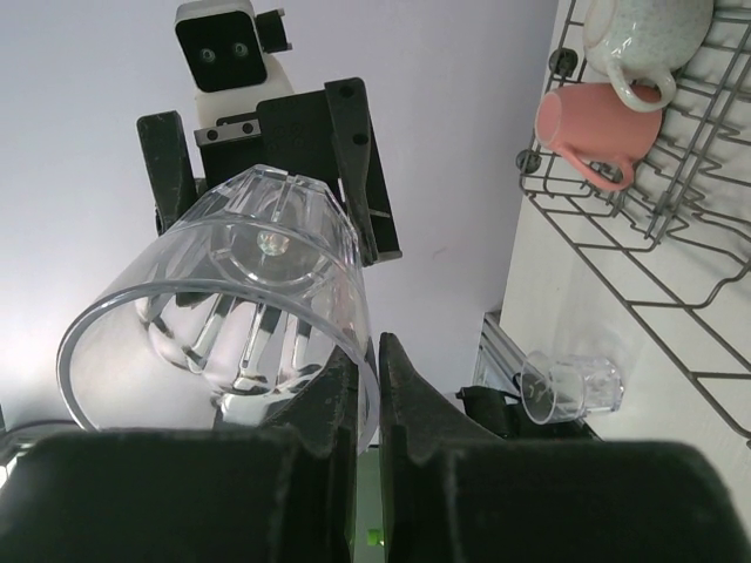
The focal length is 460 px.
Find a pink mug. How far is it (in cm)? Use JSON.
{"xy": [584, 123], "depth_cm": 46.3}
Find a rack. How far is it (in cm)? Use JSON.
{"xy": [676, 229], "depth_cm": 44.2}
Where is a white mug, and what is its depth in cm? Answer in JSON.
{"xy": [637, 40], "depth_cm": 40.9}
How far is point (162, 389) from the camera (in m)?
0.15
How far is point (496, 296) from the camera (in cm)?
92.5
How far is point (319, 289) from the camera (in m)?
0.12
